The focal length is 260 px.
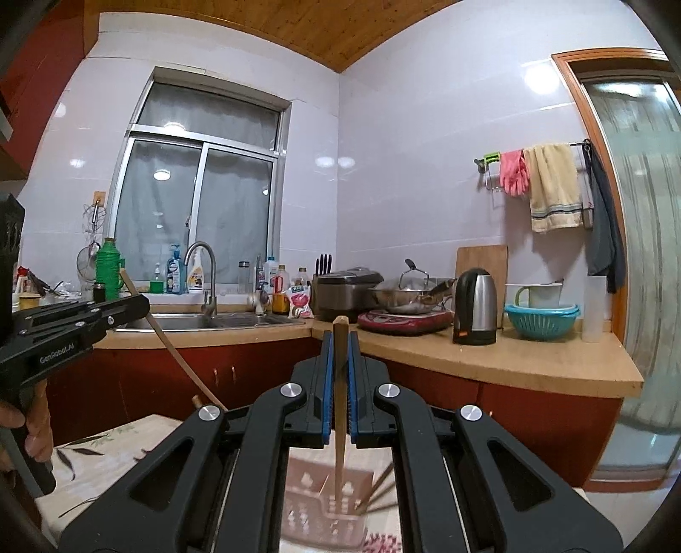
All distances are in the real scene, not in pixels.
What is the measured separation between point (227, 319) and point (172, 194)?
3.008 feet

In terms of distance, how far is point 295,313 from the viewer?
1285 millimetres

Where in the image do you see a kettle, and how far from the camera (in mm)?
(475, 306), 700 mm

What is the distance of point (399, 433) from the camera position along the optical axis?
2.44 inches

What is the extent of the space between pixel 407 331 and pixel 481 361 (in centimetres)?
34.6

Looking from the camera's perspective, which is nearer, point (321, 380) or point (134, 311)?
point (321, 380)

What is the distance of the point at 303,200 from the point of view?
1.73 meters

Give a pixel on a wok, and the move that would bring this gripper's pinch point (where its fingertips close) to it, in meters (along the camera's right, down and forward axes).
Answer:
(409, 298), offset (0.253, 0.055, 0.829)

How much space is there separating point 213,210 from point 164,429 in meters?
1.40

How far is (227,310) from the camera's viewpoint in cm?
135.2

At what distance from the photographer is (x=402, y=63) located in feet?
4.59

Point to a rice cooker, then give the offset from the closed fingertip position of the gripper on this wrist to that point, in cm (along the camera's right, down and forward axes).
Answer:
[347,292], offset (2.7, 4.3, 102.2)

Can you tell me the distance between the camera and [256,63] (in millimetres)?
1455

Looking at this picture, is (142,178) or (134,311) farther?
(142,178)

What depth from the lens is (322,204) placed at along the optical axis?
6.006ft

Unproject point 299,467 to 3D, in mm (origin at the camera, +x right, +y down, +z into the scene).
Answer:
(-56, 259, 279)

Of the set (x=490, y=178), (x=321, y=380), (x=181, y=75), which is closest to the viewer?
(x=321, y=380)

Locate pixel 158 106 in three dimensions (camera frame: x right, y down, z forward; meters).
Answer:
(-1.290, -1.181, 1.222)

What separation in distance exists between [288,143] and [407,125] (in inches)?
32.16

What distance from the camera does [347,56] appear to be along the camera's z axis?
68.08 inches

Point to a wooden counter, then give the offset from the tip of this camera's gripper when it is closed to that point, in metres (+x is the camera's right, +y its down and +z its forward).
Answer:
(490,353), offset (0.401, 0.179, 0.474)
